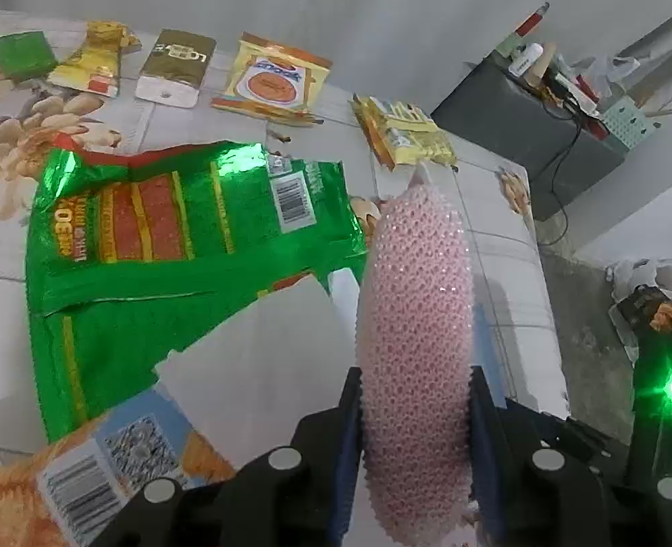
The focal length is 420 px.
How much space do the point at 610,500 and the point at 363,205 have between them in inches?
11.74

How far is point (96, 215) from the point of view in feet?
0.740

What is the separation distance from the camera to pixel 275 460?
8.1cm

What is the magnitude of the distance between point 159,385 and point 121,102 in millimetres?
249

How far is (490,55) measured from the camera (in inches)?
34.34

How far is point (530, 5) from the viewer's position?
73.5 cm

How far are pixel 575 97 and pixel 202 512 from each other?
3.962 feet

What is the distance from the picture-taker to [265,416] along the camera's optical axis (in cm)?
16.9

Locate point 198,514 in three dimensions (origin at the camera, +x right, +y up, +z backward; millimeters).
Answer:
(-30, -47, -71)

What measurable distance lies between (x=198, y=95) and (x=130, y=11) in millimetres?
716

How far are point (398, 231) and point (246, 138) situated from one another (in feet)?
0.813

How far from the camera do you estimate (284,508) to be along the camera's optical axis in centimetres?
7.1

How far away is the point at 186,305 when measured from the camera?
0.233m

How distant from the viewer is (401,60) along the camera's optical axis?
901 mm

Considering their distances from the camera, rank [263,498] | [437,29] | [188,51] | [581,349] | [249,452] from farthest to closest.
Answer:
[581,349], [437,29], [188,51], [249,452], [263,498]

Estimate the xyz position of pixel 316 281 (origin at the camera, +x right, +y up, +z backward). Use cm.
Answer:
(-1.2, -0.5, -24.5)

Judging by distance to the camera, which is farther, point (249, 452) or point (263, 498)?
point (249, 452)

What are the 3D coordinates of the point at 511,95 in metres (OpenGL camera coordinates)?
(0.384, 0.411, -0.823)

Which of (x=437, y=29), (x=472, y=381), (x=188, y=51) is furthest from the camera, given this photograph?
(x=437, y=29)

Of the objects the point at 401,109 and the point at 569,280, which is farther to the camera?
the point at 569,280

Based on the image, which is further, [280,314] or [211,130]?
[211,130]

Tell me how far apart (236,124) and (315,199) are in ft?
0.377

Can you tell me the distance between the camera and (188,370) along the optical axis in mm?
159
